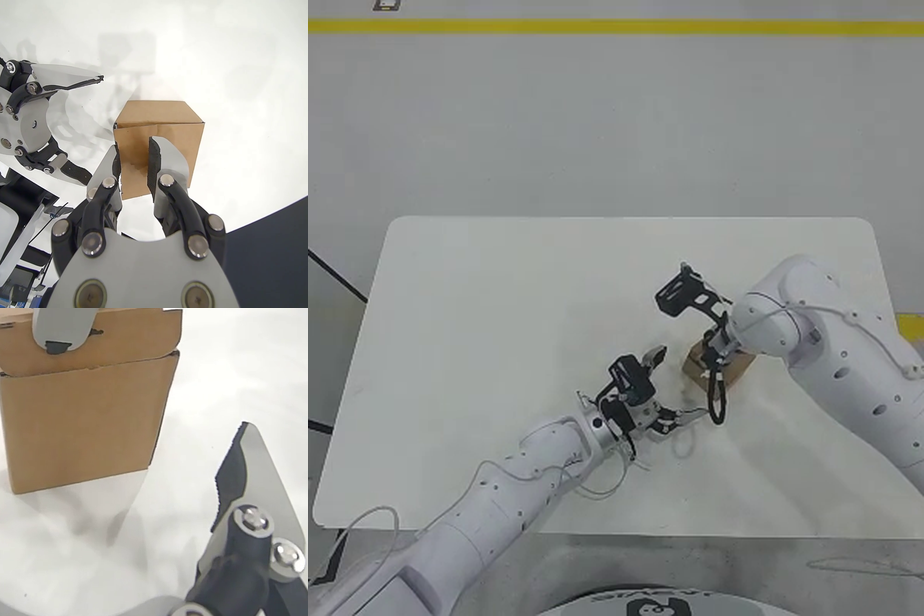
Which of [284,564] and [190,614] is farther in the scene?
[284,564]

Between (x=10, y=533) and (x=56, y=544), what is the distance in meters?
0.03

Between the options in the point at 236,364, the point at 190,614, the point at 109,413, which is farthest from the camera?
the point at 236,364

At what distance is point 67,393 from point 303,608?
10.8 cm

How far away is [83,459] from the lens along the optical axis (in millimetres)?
176

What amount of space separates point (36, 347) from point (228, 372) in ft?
0.68

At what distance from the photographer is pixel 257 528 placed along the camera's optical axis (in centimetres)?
9.0

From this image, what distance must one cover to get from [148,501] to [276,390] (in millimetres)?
158

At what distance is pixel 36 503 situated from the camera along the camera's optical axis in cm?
17.7

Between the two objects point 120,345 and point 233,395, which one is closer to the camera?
point 120,345

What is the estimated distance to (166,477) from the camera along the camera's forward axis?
20.7 cm

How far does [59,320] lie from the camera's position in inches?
4.11

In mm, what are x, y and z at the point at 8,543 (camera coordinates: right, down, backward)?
(-71, 42, -159)

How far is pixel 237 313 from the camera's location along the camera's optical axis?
372mm

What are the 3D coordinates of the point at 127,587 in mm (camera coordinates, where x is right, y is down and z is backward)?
(-12, 57, -161)

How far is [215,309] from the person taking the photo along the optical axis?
0.37 metres

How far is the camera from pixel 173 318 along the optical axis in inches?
5.36

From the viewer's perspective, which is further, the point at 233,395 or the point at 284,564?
the point at 233,395

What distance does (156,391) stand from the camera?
0.528ft

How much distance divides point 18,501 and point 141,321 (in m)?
0.11

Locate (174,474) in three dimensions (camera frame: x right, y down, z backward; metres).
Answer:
(0.012, 0.007, -0.210)

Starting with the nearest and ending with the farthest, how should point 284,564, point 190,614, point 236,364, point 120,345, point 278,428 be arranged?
point 190,614
point 284,564
point 120,345
point 278,428
point 236,364

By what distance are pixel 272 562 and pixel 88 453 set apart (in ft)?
0.35
